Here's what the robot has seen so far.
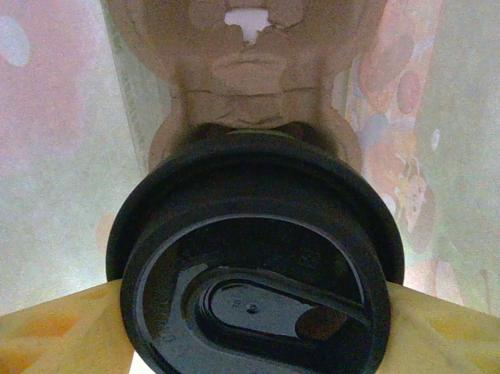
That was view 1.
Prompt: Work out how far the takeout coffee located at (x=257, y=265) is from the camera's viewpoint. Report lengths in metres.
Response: Approx. 0.078m.

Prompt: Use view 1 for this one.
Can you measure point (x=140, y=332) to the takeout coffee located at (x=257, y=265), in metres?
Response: Approx. 0.038m.

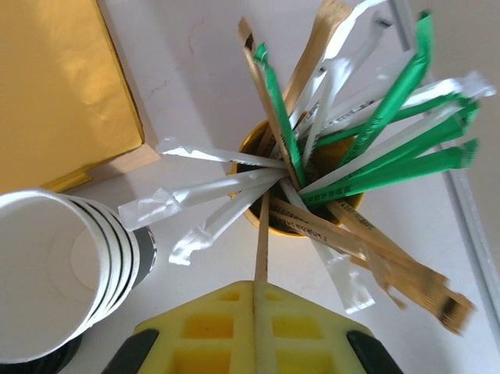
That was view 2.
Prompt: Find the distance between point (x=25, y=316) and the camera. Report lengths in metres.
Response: Approx. 0.184m.

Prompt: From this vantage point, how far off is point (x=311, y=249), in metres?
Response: Approx. 0.324m.

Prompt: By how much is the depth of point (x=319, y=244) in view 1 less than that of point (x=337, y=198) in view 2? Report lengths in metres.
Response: 0.153m.

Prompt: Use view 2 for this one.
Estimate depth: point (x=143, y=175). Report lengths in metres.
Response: Approx. 0.330m.

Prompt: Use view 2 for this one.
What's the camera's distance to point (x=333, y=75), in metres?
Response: Approx. 0.148m.

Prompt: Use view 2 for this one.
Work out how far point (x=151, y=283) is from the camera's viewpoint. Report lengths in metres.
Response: Approx. 0.314m.

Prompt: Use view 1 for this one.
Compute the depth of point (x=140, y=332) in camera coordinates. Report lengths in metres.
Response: Approx. 0.083m.

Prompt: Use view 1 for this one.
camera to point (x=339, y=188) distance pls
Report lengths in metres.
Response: Approx. 0.086m.

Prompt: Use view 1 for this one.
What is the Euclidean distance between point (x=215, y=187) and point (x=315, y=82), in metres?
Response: Approx. 0.086m.

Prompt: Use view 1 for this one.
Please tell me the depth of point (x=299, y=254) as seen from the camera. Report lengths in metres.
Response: Approx. 0.077m.

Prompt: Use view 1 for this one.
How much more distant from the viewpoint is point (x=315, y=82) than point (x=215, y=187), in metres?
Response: Approx. 0.061m.

